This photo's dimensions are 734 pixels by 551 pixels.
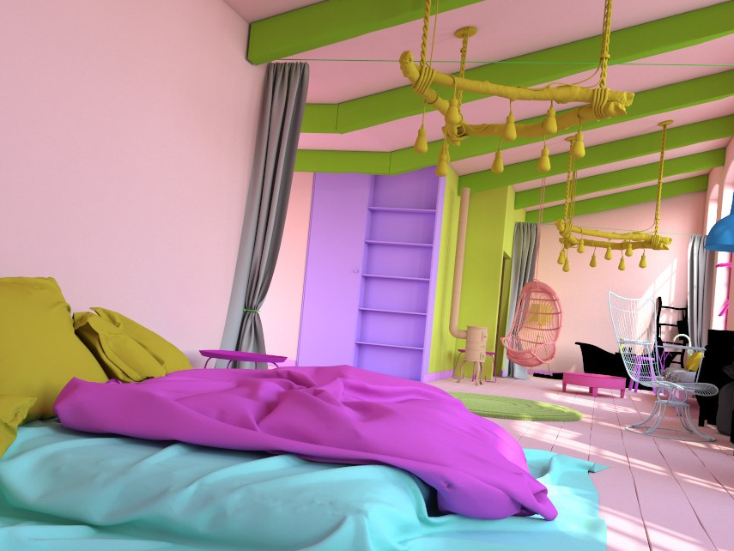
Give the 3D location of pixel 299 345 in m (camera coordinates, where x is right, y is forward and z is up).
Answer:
(-0.96, 10.76, -0.99)

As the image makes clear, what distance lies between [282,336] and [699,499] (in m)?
7.64

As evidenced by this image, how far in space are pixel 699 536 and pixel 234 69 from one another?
443 centimetres

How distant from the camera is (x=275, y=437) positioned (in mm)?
2675

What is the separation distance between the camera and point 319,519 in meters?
2.25

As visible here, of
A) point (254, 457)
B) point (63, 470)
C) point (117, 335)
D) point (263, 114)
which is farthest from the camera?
point (263, 114)

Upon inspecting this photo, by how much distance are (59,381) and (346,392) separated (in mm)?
1196

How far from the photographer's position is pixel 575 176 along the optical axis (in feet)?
41.9

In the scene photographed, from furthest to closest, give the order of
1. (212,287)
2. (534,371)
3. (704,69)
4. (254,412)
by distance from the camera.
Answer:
(534,371) → (704,69) → (212,287) → (254,412)

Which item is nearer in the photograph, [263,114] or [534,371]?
[263,114]

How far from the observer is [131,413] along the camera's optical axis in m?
2.80

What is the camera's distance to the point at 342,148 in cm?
985

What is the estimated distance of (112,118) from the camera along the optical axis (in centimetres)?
443

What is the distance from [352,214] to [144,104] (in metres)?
6.07

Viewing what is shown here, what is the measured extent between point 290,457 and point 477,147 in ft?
24.0

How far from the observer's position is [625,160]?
1222 centimetres

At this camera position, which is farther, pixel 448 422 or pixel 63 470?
pixel 448 422

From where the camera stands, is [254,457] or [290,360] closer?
[254,457]

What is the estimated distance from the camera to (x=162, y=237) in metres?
4.98

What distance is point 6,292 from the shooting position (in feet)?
10.6

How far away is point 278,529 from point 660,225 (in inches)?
544

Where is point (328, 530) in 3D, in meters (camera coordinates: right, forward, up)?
(-0.11, 2.23, -0.76)

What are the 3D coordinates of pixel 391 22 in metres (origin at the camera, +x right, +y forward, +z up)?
(0.18, 5.65, 1.85)
